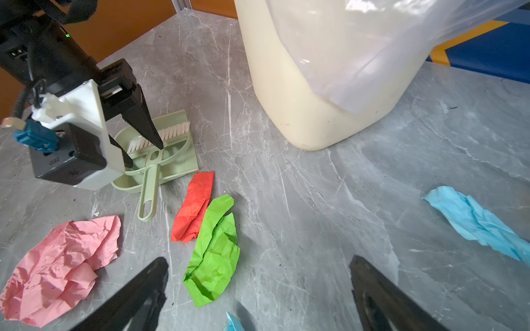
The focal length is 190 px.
- Which of the red scrap at column 195, row 206 and the pink scrap at column 57, row 266 is the closer one to the gripper's fingertips?
= red scrap
- If the gripper wants to line up with the green scrap at column 214, row 251, which way should it move laterally?
= left
